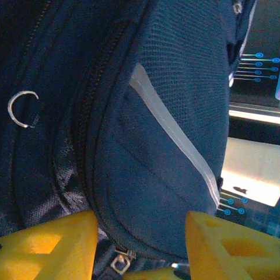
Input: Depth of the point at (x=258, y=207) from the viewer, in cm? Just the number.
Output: 73
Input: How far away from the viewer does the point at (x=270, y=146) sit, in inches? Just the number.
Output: 23
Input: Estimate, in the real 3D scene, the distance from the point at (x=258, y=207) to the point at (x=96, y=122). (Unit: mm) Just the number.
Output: 787
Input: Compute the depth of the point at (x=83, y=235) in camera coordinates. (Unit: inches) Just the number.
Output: 3
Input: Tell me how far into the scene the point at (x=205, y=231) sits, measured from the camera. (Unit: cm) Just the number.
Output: 7
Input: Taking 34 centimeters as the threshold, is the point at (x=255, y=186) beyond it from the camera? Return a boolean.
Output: true
